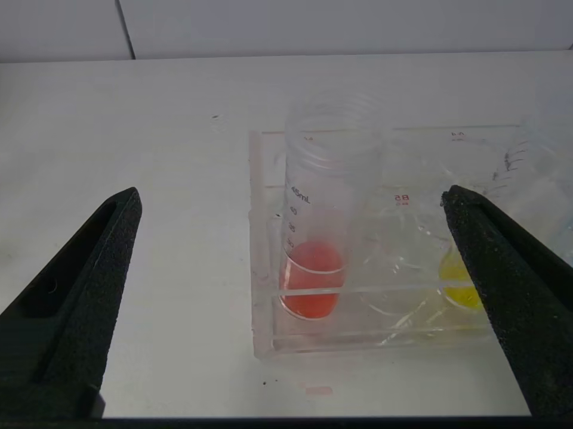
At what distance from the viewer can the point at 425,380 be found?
0.194m

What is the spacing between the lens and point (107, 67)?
0.322 meters

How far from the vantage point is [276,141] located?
11.08 inches

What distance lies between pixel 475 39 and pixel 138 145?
310 millimetres

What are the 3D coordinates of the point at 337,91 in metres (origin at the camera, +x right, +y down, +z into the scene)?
(0.042, -0.101, 0.318)

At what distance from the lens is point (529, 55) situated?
367 mm

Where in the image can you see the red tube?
[311, 279]

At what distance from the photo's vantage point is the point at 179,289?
0.697 feet

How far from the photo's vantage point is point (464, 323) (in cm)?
21.0

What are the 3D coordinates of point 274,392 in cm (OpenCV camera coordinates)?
(-0.6, 8.6, 18.6)

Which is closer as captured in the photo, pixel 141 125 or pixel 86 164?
pixel 86 164

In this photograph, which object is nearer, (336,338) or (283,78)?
(336,338)

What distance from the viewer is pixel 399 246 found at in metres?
0.234

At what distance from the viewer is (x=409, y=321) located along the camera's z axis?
0.685ft

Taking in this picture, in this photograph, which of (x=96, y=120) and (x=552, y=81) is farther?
(x=552, y=81)

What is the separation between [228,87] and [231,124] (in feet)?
0.144

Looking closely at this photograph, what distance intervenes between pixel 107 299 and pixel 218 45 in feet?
0.969

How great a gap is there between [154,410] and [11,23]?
1.042 feet
